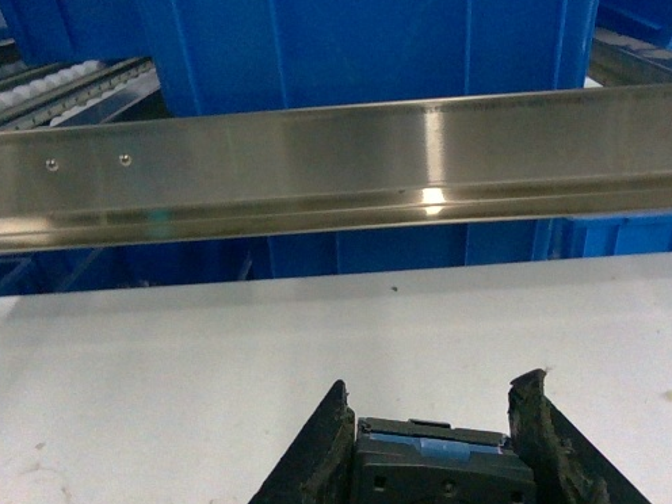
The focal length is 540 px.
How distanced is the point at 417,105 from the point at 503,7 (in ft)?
0.286

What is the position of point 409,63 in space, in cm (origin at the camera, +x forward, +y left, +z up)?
(39.3, -5.3, 13.5)

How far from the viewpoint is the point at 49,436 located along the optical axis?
0.415m

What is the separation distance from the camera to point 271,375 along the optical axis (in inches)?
17.01

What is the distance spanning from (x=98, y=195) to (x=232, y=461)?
0.740 ft

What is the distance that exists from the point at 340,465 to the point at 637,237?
1.078 metres

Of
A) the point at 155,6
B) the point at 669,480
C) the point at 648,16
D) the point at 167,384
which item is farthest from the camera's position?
the point at 648,16

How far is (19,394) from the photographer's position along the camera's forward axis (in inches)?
17.79

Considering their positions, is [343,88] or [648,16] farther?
[648,16]

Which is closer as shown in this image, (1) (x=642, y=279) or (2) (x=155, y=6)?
(2) (x=155, y=6)

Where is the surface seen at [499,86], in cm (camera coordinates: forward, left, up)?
(39.9, -12.1, 12.2)

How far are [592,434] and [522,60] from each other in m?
0.270

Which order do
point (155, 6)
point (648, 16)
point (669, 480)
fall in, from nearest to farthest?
point (669, 480)
point (155, 6)
point (648, 16)

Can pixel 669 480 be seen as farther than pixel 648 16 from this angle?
No

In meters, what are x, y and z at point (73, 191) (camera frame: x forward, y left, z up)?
(0.437, 0.199, 0.045)

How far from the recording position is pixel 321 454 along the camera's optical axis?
0.248 ft

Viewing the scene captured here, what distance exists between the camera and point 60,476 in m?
0.386

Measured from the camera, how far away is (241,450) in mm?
382

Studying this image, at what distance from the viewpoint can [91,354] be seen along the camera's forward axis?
47.8cm

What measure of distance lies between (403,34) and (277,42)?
0.286 ft

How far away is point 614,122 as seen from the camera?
38.2cm

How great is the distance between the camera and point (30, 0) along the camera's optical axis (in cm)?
85.0
